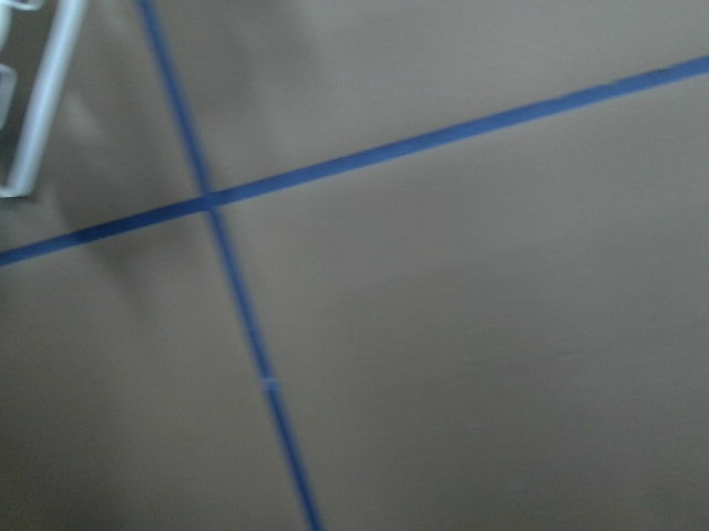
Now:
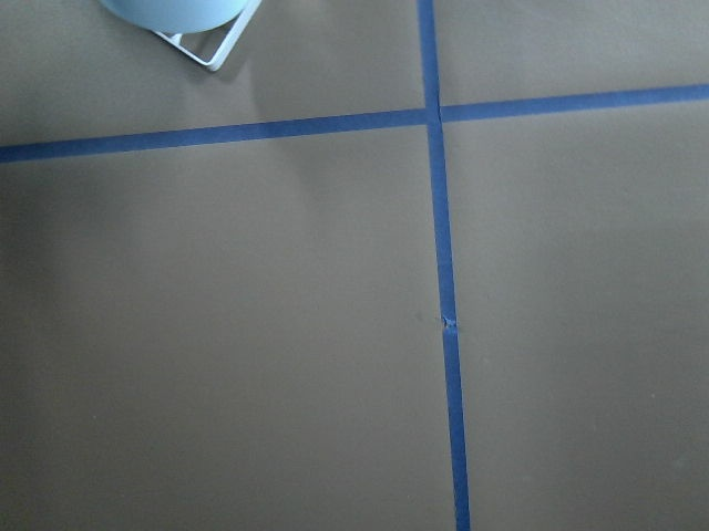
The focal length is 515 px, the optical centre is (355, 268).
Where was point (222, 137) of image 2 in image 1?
[43, 251]
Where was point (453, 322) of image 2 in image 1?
[272, 379]
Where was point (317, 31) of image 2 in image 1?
[96, 147]
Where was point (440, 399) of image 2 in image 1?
[274, 447]
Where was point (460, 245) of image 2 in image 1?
[261, 311]
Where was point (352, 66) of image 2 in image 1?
[132, 172]
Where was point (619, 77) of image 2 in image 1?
[374, 134]
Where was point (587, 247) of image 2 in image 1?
[377, 296]
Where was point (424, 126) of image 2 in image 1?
[207, 212]
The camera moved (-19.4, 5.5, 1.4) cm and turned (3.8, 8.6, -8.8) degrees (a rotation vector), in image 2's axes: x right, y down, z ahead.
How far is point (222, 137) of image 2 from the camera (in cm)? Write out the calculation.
In image 1: (43, 251)
Lens distortion: small
With the camera's turn undone = (43, 251) rotated by (-3.8, -8.6, 8.8) degrees = (-68, 226)
Shift in x = -68 - 222 = -290 px
Pixels from centre = -68 - 355 = -423 px
Depth = (focal length × move right - pixels from centre × move ahead) / shift = (515 × (-19.4) - (-423) × 1.4) / (-290) = (-9991 - (-592.2)) / (-290) = -9398.8 / (-290) = 32.4 cm
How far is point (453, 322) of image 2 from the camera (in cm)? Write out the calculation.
In image 1: (272, 379)
Lens distortion: small
With the camera's turn undone = (272, 379) rotated by (-3.8, -8.6, 8.8) degrees = (168, 399)
Shift in x = 168 - 453 = -285 px
Pixels from centre = 168 - 355 = -187 px
Depth = (focal length × move right - pixels from centre × move ahead) / shift = (515 × (-19.4) - (-187) × 1.4) / (-285) = (-9991 - (-261.8)) / (-285) = -9729.2 / (-285) = 34.1 cm
